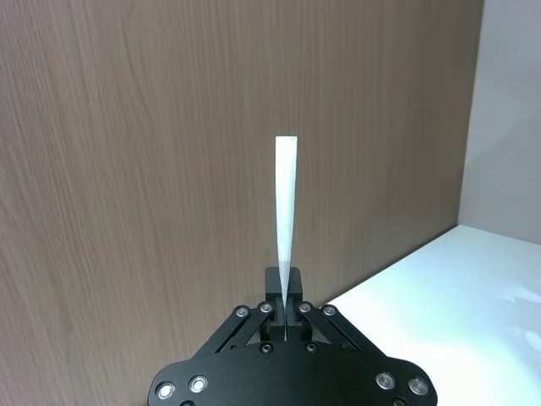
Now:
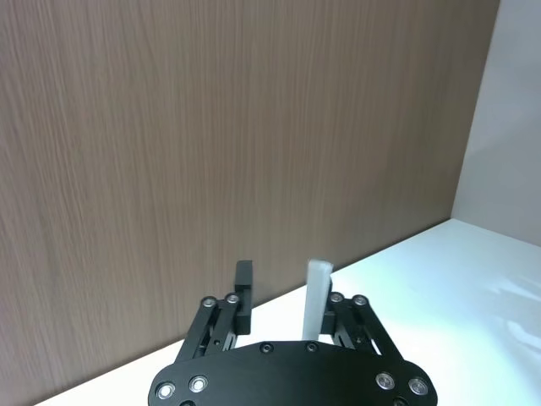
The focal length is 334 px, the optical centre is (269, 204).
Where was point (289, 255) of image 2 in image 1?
hidden
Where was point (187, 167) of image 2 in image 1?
[188, 209]
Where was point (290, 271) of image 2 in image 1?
hidden
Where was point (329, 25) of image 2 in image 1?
[315, 56]
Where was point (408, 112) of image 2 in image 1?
[403, 127]
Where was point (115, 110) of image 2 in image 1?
[114, 165]
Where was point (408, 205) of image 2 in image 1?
[413, 216]
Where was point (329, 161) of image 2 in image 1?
[328, 185]
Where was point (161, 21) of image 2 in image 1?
[152, 76]
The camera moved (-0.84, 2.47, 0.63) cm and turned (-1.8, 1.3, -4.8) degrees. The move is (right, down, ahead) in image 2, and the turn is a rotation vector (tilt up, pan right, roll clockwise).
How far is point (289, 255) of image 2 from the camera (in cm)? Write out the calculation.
In image 1: hidden, so can't triangulate
Estimated depth: about 47.0 cm
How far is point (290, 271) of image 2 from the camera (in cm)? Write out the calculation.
In image 1: hidden, so can't triangulate
Estimated depth: about 48.3 cm
